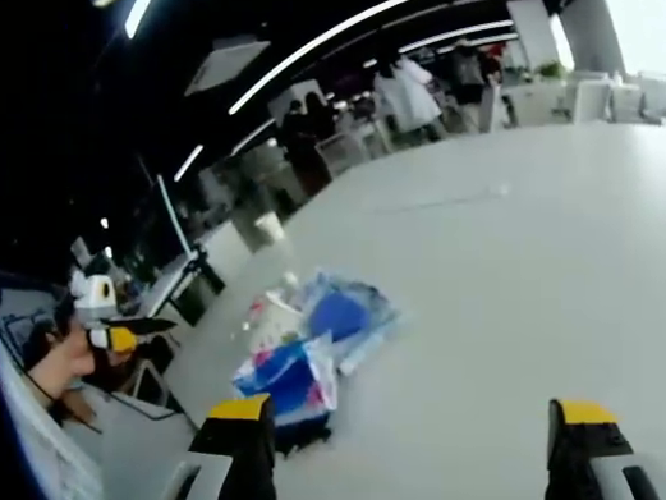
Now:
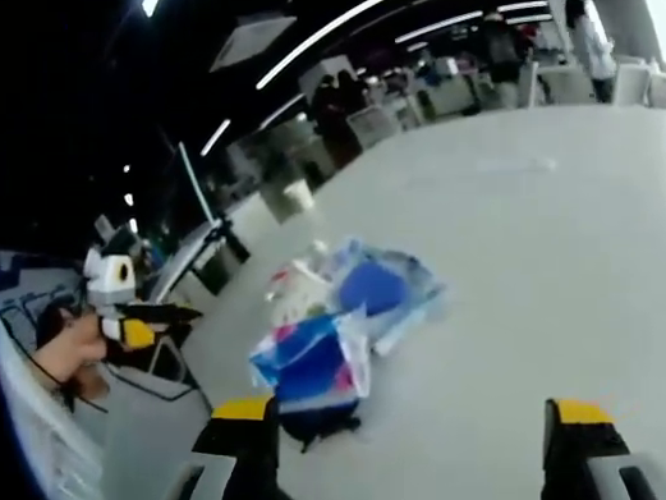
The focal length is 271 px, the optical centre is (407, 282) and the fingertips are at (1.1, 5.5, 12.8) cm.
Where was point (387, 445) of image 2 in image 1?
[359, 455]
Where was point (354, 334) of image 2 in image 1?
[322, 357]
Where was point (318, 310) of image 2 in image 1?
[291, 337]
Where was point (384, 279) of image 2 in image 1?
[348, 308]
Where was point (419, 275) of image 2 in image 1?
[378, 303]
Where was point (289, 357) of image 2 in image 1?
[267, 379]
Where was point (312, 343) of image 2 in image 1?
[286, 366]
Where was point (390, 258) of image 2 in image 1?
[354, 289]
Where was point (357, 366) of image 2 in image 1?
[326, 384]
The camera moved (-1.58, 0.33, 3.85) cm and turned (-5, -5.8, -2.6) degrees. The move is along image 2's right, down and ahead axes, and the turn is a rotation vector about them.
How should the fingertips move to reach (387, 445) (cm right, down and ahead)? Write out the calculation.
In image 1: (359, 455)
Lens distortion: too large to triangulate
Estimated depth ≈ 19.5 cm
Right of the camera ≈ -1.6 cm
Down from the camera ≈ 13.5 cm
From the fingertips = (right, down, depth) - fingertips = (-1.6, 13.5, 19.5) - (1.1, 5.5, 12.8) = (-2.7, 8.0, 6.7) cm
Would the fingertips close on that exact spot? no
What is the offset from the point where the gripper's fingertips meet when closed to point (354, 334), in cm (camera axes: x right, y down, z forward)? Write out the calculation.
In image 1: (322, 357)
Lens distortion: small
Corrected for the turn = (322, 357) rotated by (5, 5.8, 2.6) degrees = (350, 327)
Parallax in y = 327 - 334 = -7 px, too small to triangulate
Estimated depth ≈ 22.8 cm
Right of the camera ≈ -4.6 cm
Down from the camera ≈ 4.5 cm
From the fingertips = (right, down, depth) - fingertips = (-4.6, 4.5, 22.8) - (1.1, 5.5, 12.8) = (-5.7, -1.0, 10.0) cm
Would the fingertips close on that exact spot? no
